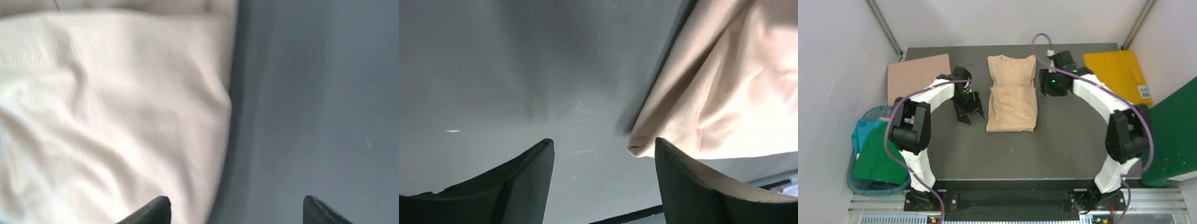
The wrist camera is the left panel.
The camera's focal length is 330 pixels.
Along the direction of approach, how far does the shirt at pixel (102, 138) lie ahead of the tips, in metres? 0.07 m
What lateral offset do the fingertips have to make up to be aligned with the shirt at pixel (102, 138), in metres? Left by 0.09 m
